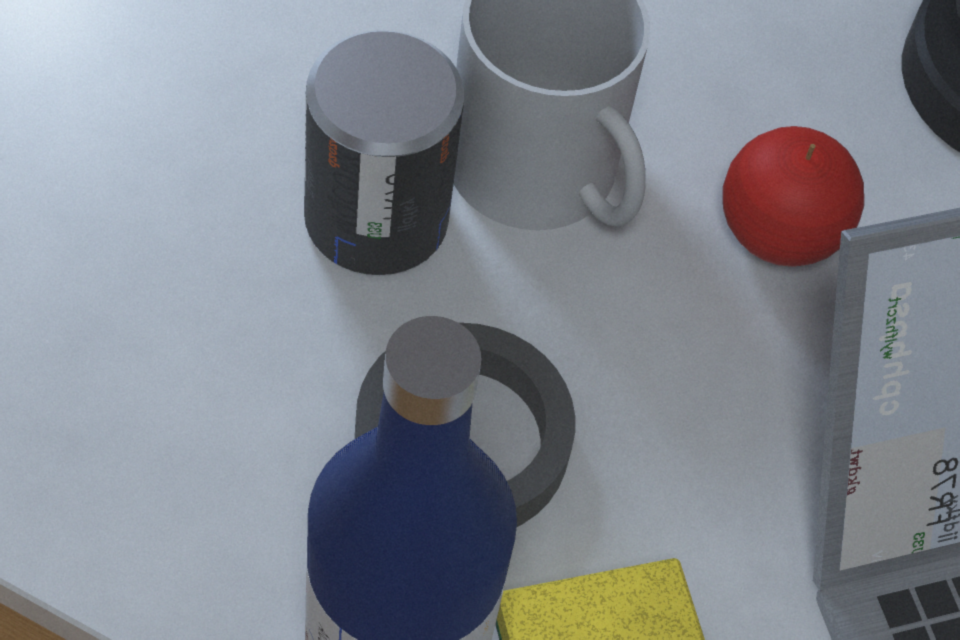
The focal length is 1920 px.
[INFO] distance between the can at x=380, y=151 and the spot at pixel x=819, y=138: 23 cm
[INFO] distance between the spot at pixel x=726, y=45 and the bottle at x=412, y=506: 50 cm
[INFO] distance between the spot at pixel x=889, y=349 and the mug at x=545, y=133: 20 cm
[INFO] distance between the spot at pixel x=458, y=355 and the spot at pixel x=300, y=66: 47 cm
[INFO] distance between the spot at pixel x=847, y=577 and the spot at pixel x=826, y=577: 1 cm
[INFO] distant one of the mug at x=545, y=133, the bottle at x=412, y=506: the mug
